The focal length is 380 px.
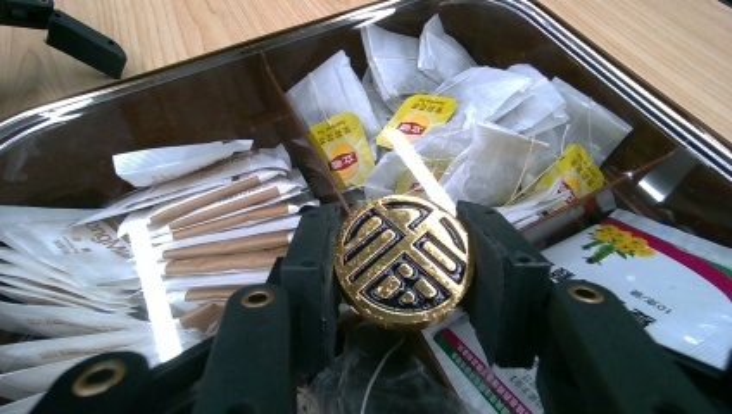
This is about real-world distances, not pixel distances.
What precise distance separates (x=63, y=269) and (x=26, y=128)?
0.200ft

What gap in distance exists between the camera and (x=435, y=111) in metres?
0.158

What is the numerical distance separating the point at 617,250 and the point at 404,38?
13.6cm

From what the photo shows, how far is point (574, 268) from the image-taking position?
0.444ft

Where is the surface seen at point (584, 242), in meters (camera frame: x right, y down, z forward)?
(0.086, 0.014, 0.146)

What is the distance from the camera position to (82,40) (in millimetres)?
224

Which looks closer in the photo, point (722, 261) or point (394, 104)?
point (722, 261)

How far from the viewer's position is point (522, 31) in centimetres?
18.3

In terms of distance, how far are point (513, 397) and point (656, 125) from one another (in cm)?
11.9

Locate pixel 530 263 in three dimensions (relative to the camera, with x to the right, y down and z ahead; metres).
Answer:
(0.031, 0.011, 0.070)

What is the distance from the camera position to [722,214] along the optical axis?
0.449 ft

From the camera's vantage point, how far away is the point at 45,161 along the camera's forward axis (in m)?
0.153

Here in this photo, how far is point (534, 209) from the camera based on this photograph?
5.06 inches

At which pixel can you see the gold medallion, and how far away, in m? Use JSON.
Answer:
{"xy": [401, 259], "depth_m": 0.087}

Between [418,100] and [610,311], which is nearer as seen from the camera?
[610,311]

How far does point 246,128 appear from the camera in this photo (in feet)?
0.635

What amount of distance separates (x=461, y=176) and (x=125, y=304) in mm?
121

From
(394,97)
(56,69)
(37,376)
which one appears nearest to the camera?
(37,376)
